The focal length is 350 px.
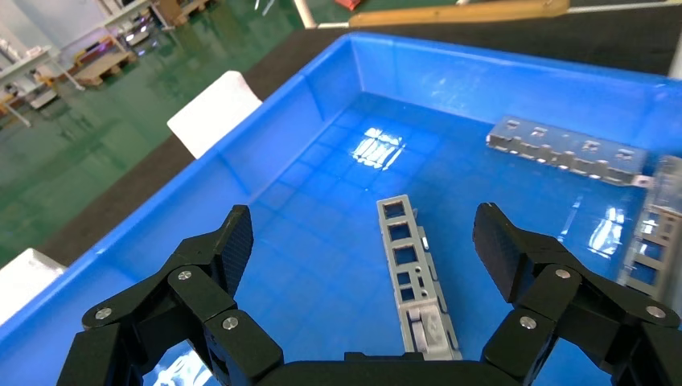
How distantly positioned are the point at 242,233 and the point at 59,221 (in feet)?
9.820

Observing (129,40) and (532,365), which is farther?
(129,40)

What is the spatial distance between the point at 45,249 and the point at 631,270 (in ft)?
1.761

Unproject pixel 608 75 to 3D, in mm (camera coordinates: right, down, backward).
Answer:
(183, -84, -238)

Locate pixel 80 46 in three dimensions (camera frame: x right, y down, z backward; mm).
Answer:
(-3053, -1763, -4041)

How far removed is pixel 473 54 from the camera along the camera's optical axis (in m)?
0.283

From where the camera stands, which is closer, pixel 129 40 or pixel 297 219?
pixel 297 219

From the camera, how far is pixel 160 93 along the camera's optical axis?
3.186m

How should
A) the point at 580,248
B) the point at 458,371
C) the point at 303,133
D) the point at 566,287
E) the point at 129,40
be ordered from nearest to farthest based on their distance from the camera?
the point at 458,371, the point at 566,287, the point at 580,248, the point at 303,133, the point at 129,40

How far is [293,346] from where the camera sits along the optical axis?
0.802 feet

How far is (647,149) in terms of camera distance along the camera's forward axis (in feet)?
0.844

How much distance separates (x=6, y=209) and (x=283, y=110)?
3373 mm

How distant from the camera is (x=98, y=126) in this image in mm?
3077

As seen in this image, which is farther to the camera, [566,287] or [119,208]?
[119,208]

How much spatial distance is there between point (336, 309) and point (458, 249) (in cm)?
10.1

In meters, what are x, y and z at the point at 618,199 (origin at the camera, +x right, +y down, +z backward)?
(0.207, 0.001, -0.260)

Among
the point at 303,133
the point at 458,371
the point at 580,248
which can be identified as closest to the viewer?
the point at 458,371

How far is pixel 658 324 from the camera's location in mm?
86

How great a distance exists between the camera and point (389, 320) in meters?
0.242

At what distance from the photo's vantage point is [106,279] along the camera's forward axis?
0.250 m

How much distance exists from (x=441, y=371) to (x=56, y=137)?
13.254ft

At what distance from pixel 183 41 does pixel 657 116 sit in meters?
4.319

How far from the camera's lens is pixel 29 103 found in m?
3.683
